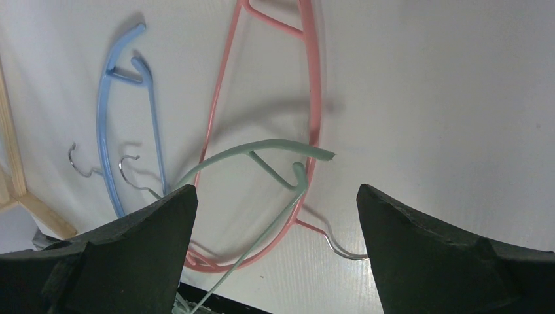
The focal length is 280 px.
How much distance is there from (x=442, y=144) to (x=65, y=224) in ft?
2.12

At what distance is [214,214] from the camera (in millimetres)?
335

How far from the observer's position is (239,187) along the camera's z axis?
0.30 metres

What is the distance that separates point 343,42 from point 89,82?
0.30m

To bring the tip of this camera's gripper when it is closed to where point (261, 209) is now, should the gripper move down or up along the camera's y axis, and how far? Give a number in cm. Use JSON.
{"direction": "down", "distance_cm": 3.8}

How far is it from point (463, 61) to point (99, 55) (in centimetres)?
33.3

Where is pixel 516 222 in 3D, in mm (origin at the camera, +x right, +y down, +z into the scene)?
(166, 45, 196)

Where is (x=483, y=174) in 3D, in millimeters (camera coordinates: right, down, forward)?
(140, 12, 192)

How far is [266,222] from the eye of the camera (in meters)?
0.30

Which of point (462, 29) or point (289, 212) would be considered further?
point (289, 212)

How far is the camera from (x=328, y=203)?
10.12 inches

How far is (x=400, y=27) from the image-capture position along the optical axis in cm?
17.3

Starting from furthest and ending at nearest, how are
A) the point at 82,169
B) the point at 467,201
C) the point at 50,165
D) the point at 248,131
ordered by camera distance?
the point at 50,165, the point at 82,169, the point at 248,131, the point at 467,201

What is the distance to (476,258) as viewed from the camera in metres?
0.06

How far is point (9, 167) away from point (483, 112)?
0.69 metres

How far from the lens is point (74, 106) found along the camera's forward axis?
0.36m

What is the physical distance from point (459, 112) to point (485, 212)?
0.260ft

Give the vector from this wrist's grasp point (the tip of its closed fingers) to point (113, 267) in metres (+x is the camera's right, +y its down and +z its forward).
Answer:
(-0.042, 0.012, -0.076)

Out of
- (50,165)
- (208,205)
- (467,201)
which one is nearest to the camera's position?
(467,201)

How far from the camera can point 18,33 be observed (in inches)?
13.31

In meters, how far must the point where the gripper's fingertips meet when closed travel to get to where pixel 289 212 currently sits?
0.14

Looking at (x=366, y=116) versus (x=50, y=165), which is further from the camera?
(x=50, y=165)

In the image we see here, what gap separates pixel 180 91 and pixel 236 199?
0.409ft

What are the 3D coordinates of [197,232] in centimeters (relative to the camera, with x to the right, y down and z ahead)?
(-10.7, 9.8, 36.7)

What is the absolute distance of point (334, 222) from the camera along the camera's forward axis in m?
0.27

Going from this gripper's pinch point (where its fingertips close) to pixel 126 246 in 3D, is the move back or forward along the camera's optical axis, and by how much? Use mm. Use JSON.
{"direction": "back", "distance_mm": 70}

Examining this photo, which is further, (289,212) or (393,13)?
(289,212)
